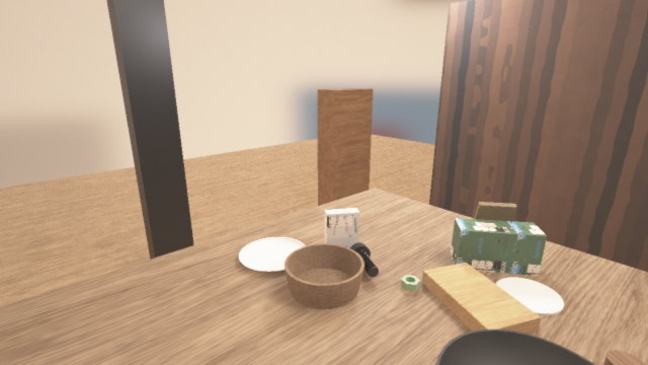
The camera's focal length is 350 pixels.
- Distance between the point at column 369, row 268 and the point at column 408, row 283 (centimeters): 6.8
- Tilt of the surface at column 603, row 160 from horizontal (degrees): 90
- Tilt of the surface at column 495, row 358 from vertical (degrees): 46
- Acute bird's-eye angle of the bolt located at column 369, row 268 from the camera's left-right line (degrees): 75
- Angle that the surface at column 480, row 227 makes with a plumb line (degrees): 88
